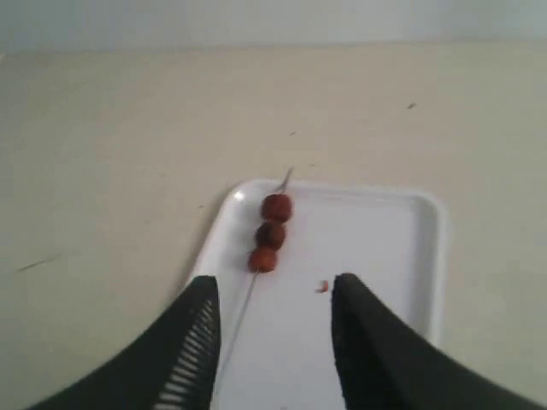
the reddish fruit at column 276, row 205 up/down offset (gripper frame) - Down: 7 cm
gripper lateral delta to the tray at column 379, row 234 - Right: 9 cm
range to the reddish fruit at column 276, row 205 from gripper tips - 24 cm
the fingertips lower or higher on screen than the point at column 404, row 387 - Higher
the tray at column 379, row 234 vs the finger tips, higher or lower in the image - Higher
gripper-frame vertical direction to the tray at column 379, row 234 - Down
